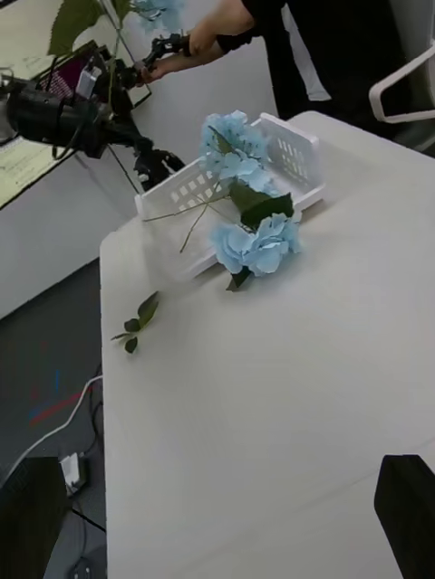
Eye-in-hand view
Prompt: please estimate depth for the surface at (x=83, y=334)
Answer in a sentence.
Response: That's 2.22 m.

Prompt: How far does the surface at (x=58, y=358) lie from the point of view of this shot? Tell me briefly.
Response: 2.17 m or so.

Prompt: Is the gap between the camera and the surface at (x=352, y=88) smaller than 0.5 m? Return a boolean.
Response: false

Prompt: Is the surface at (x=42, y=365) or the surface at (x=26, y=321) the nearer one? Answer in a sentence.
Response: The surface at (x=42, y=365) is in front.

Prompt: Has the surface at (x=273, y=242) got more than 1 m of space between it and the camera? Return a boolean.
Response: false

Prompt: Work out how far the surface at (x=200, y=98) is from the camera's viewpoint. Answer in a sentence.
Response: The surface at (x=200, y=98) sits about 2.30 m away.

Prompt: What's the spatial distance between the surface at (x=83, y=334) and the surface at (x=273, y=242)? Answer in a sentence.
Response: They're about 1.91 m apart.

